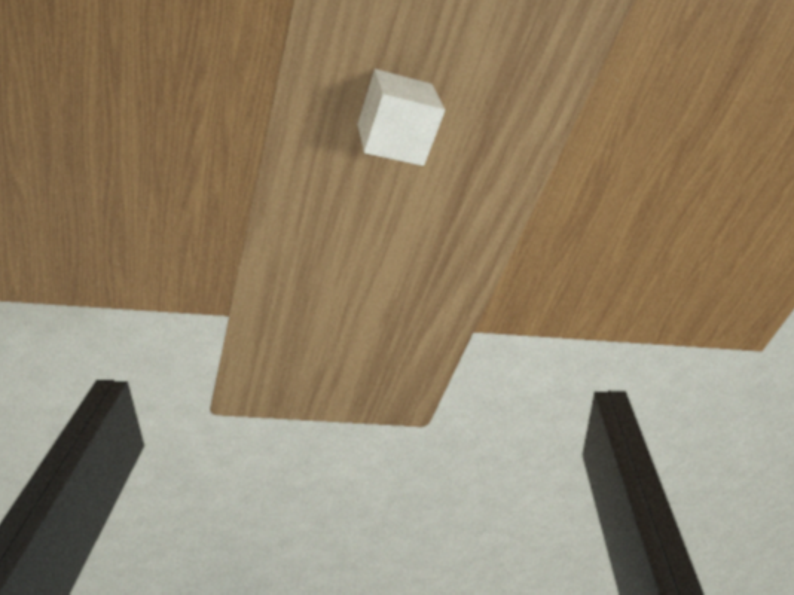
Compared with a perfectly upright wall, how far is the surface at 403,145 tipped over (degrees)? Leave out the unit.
90
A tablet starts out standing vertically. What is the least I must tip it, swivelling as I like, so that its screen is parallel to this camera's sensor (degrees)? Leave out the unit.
48
